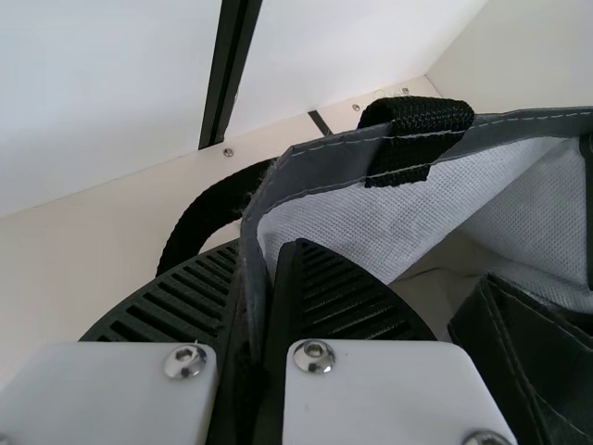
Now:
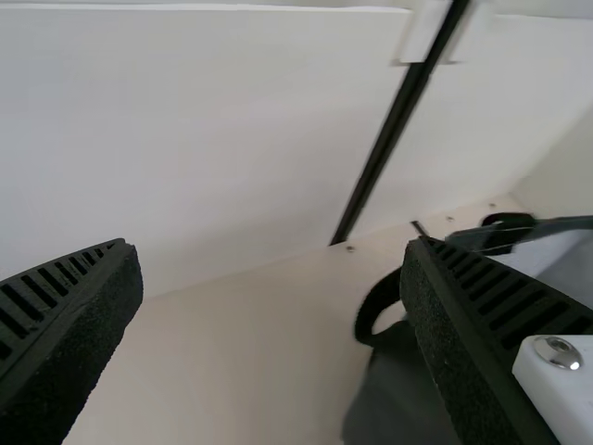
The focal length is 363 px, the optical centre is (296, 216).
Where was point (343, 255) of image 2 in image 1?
[218, 161]
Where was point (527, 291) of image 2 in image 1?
on the gripper
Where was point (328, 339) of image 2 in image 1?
hidden
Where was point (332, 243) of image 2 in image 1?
[204, 145]
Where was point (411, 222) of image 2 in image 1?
[309, 113]
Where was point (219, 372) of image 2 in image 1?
[34, 340]
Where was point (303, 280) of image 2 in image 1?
[161, 199]
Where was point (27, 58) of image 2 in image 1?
out of view
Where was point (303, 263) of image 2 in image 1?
[161, 176]
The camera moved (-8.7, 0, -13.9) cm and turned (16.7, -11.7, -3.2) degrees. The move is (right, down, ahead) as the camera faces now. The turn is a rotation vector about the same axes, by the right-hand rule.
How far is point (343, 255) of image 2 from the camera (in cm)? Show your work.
Same point in image 1: (218, 161)
Lens distortion: small
Corrected for the turn = (218, 161) rotated by (-16.7, 11.7, 3.2) degrees = (294, 266)
Shift in x = 294 - 343 = -49 px
Pixels from centre = 294 - 296 = -2 px
Depth = (focal length * move right - pixels from centre * move ahead) / shift = (363 * (-8.7) - (-2) * (-13.9)) / (-49) = (-3158.1 - 27.8) / (-49) = -3185.9 / (-49) = 65.0 cm
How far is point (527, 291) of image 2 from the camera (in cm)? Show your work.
Same point in image 1: it moves with the camera, so can't triangulate
Estimated depth ≈ 8.3 cm
